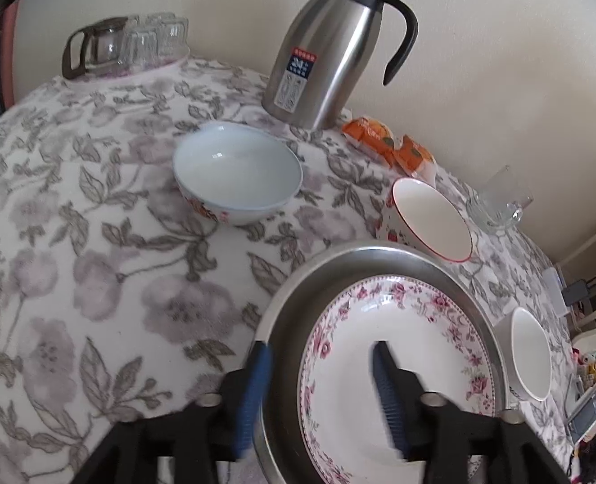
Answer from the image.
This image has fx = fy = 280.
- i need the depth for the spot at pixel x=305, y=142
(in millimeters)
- about 361 mm
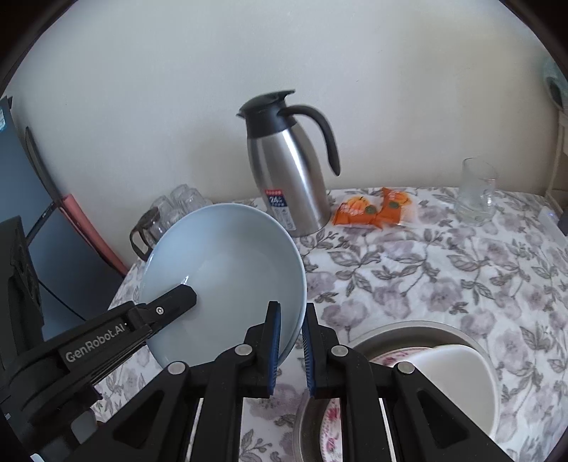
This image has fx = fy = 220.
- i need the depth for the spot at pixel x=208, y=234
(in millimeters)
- about 148 mm
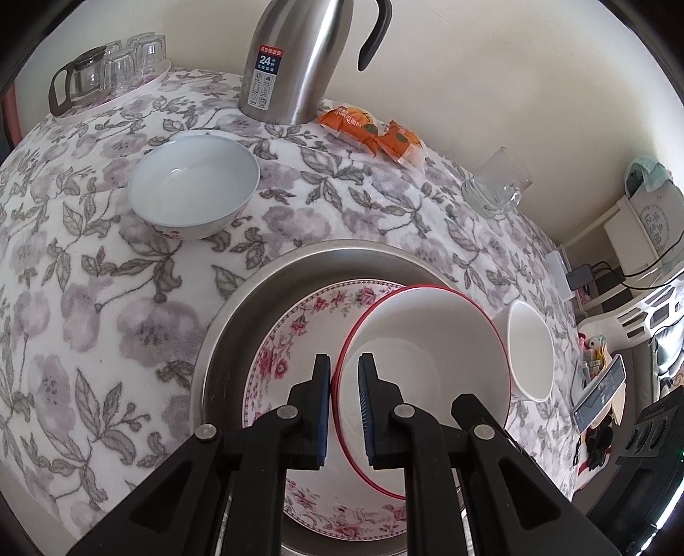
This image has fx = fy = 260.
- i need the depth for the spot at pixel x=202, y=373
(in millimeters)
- about 116 mm
